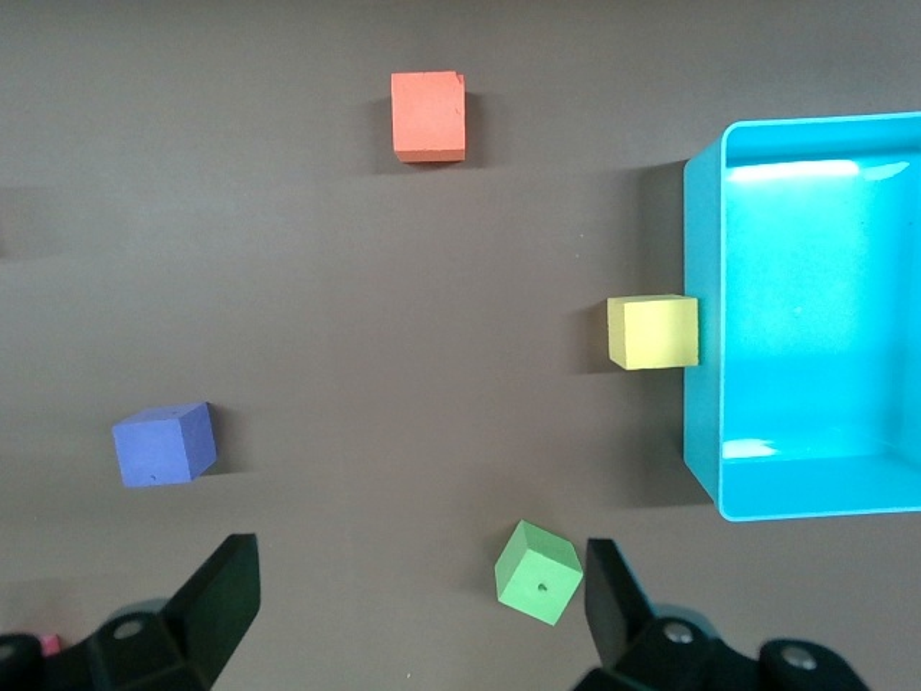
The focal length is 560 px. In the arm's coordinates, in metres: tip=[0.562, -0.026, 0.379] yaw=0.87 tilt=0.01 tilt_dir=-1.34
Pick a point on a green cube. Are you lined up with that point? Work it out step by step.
Green cube: pixel (540, 572)
Going straight down, the gripper lands at: (452, 359)
Offset right in the image ~ 0.081 m
Offset up in the image ~ -0.193 m
Image right, in the arm's axes = (cos(yaw), sin(yaw)) = (cos(0.87), sin(0.87)) = (0.645, 0.764)
Image up, in the arm's axes = (-sin(yaw), cos(yaw)) = (-0.764, 0.645)
Move = offset right * image right + offset up * image up = 0.081 * (0.645, 0.764) + (-0.193) * (-0.764, 0.645) = (0.200, -0.063) m
Target = tip + move = (0.562, -0.026) + (0.200, -0.063) = (0.762, -0.089) m
Distance to move = sqrt(0.200**2 + (-0.063)**2) = 0.210 m
Lined up (within 0.02 m)? 0.210 >= 0.02, so no
